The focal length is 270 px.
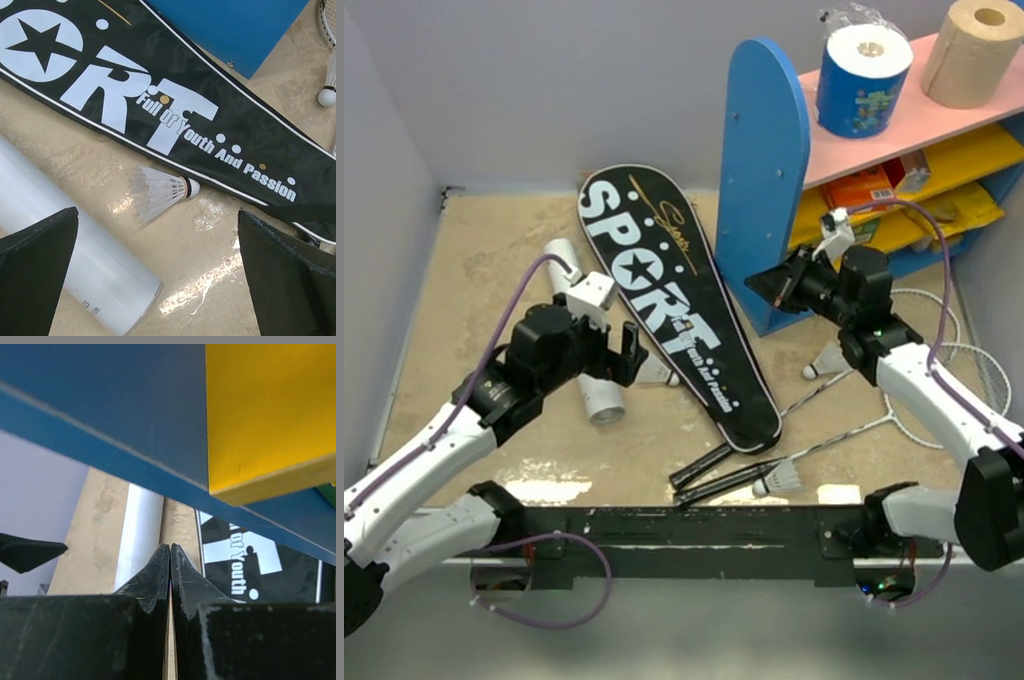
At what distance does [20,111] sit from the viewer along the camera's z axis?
0.334 metres

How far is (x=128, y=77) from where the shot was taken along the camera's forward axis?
1.139 ft

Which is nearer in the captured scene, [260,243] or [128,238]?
[260,243]

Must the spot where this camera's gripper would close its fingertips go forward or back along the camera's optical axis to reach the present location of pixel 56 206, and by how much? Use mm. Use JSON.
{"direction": "forward", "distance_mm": 109}

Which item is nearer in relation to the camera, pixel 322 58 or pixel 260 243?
pixel 260 243

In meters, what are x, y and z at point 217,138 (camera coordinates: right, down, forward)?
(0.062, -0.038, 0.345)

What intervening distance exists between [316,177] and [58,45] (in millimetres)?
359

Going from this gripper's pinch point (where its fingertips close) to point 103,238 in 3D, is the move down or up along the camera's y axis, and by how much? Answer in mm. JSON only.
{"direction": "down", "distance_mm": 41}

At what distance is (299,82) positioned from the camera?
412 mm

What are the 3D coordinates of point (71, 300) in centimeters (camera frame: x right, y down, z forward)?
(-10.3, 14.1, 28.8)

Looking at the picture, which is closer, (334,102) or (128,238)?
(128,238)

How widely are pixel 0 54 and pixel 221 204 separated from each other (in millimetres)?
313

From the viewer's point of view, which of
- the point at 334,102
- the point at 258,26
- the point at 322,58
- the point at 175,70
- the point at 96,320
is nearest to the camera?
the point at 96,320

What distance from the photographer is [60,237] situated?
123 millimetres

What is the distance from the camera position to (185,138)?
1.111 ft

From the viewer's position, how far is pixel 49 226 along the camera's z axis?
11.3cm

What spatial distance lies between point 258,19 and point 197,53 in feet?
0.302

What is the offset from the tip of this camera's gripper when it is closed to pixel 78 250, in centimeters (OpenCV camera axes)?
(-7.5, 4.8, 9.6)

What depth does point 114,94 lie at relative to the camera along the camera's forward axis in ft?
1.103

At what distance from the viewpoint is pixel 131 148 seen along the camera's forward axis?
321mm

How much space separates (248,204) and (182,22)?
0.884 feet

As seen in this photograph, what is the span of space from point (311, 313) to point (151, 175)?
22.3 centimetres

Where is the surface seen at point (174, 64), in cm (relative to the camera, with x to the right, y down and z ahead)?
(0.9, -13.9, 36.8)

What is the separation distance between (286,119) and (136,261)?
10.16 inches

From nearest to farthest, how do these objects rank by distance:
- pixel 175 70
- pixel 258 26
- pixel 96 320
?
pixel 96 320, pixel 258 26, pixel 175 70

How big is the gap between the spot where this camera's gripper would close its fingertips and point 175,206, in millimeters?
185

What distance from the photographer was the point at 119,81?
343mm
